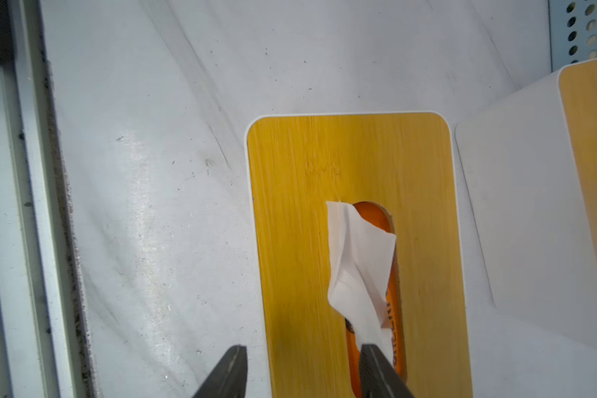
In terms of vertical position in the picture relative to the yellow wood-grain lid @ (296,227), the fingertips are further down.
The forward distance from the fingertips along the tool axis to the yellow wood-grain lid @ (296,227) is 5.4 cm.
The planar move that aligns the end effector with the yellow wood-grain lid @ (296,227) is 0.5 cm left and 2.5 cm up.
